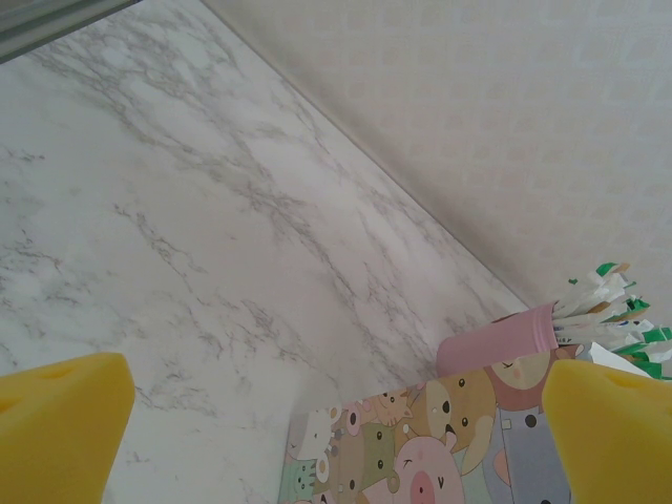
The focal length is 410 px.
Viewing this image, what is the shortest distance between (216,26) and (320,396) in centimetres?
48.3

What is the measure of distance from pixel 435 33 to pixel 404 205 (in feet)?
0.787

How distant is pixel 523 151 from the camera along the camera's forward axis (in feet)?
1.896

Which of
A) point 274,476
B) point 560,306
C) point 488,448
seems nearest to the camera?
point 488,448

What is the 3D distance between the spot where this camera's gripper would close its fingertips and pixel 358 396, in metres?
0.357

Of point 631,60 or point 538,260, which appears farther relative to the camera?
point 538,260

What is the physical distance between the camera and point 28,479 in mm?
66

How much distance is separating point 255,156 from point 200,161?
74 mm

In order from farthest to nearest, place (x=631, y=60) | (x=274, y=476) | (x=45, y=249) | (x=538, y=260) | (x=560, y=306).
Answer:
(x=538, y=260)
(x=631, y=60)
(x=560, y=306)
(x=274, y=476)
(x=45, y=249)

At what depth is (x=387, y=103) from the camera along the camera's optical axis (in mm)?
590

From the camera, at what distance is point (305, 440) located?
0.339 metres

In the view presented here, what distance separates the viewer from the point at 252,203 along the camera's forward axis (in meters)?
0.450

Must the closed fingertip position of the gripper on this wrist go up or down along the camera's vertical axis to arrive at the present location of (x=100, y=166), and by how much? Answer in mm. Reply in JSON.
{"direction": "up", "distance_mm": 105}

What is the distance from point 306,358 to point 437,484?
0.207 m

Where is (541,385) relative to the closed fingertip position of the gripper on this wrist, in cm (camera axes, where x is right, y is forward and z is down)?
(9.9, 10.1, 3.5)

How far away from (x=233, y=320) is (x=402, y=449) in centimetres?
19.4

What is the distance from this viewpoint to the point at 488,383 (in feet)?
0.720

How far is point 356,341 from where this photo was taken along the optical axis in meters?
0.460

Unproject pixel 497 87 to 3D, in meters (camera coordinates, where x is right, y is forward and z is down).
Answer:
(0.212, 0.528, -0.212)

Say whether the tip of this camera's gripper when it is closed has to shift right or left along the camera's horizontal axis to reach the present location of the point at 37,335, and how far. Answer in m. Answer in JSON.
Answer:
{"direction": "left", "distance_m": 0.207}

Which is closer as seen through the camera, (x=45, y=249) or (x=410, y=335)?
(x=45, y=249)

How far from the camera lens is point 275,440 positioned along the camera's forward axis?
1.164 ft

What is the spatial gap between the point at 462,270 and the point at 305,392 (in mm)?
375

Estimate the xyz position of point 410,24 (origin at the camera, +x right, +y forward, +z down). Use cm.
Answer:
(9.5, 50.9, -28.4)

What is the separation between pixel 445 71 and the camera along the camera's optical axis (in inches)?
21.05

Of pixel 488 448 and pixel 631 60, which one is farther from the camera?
pixel 631 60

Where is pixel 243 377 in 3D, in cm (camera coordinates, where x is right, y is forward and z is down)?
(-8.0, 36.0, 11.1)
